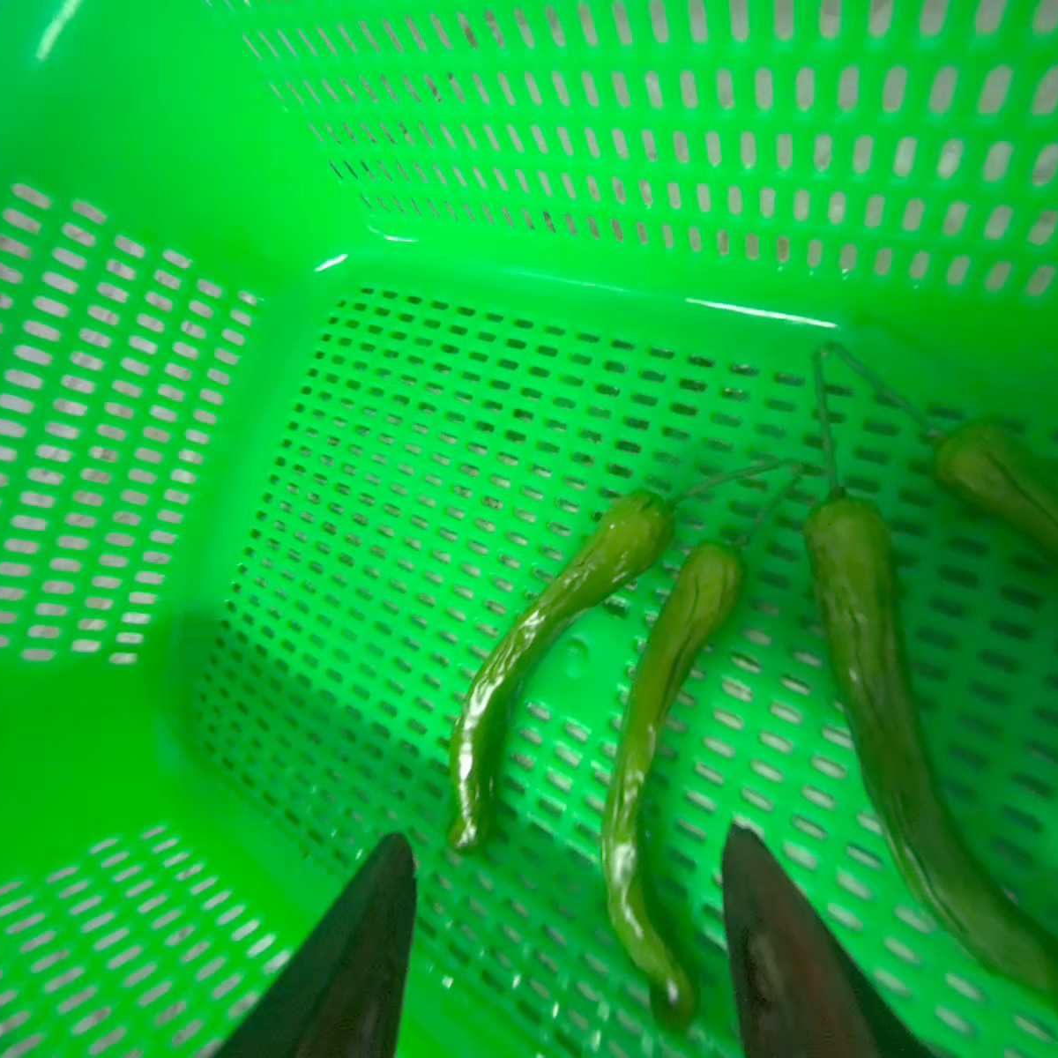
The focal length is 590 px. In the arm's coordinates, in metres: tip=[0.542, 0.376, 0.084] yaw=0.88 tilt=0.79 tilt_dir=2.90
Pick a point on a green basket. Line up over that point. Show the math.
Green basket: pixel (102, 413)
Spot straight below the gripper: (667, 800)
Offset right in the picture ~ -0.169 m
Offset up in the picture ~ 0.104 m
Picture right, in the arm's axes = (cos(yaw), sin(yaw)) = (cos(0.88), sin(0.88)) = (0.637, 0.771)
Picture up, in the arm's axes = (-sin(yaw), cos(yaw)) = (-0.771, 0.637)
Move = offset right * picture right + offset up * picture up = -0.169 * (0.637, 0.771) + 0.104 * (-0.771, 0.637) = (-0.188, -0.064) m
New position = tip + move = (0.542, 0.376) + (-0.188, -0.064) = (0.354, 0.312) m
Length of the move = sqrt((-0.188)**2 + (-0.064)**2) = 0.199 m
Lined up already (within 0.02 m)? 0.199 >= 0.02, so no
